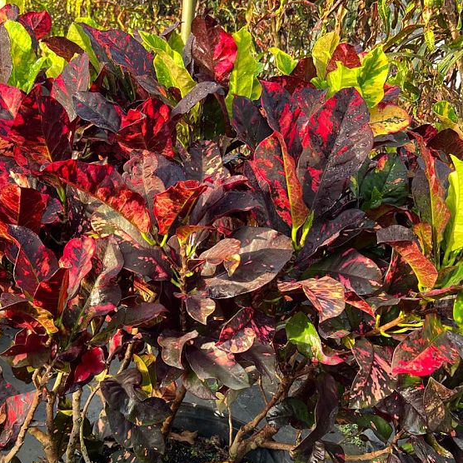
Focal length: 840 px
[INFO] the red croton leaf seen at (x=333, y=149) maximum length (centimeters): 15.4
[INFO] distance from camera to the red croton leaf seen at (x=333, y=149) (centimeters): 97.8
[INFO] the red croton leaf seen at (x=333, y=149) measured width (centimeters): 7.7
